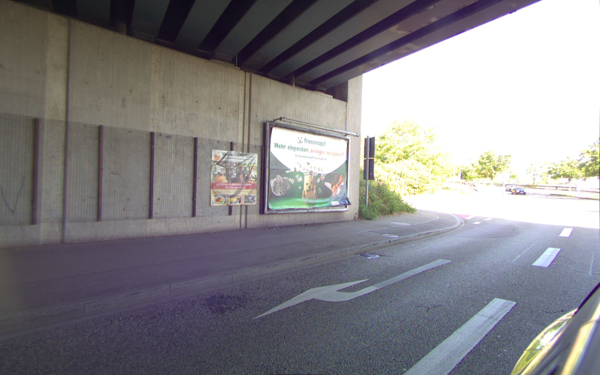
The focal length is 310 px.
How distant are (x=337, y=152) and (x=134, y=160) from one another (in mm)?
6820

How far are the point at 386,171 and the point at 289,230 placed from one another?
140 feet

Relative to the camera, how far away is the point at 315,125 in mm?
9963

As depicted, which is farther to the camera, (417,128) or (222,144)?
(417,128)

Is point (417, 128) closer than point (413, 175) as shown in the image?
No

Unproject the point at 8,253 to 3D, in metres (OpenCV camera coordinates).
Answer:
(-4.93, 1.15, 5.32)

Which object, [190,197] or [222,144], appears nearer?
[190,197]

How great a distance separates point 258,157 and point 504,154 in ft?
176

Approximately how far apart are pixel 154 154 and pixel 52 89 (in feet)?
7.38

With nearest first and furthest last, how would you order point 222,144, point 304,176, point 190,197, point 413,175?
point 190,197 → point 222,144 → point 304,176 → point 413,175

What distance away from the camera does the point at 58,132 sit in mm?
6290

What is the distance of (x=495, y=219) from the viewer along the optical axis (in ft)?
51.4

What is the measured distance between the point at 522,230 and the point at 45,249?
573 inches

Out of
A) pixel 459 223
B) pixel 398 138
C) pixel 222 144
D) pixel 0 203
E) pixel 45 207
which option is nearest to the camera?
pixel 0 203

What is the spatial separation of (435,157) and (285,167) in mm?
50792

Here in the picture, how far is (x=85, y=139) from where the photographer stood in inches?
258

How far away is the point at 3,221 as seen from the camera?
5.75m

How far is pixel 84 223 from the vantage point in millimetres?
6568

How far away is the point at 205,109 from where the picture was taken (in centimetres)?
827

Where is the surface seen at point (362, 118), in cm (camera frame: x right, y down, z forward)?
(269, -256, 1254)

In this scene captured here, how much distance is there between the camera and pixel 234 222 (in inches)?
349

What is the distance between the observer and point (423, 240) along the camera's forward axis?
9142mm

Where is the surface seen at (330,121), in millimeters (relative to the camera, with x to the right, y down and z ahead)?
(1271, -2201, 11346)
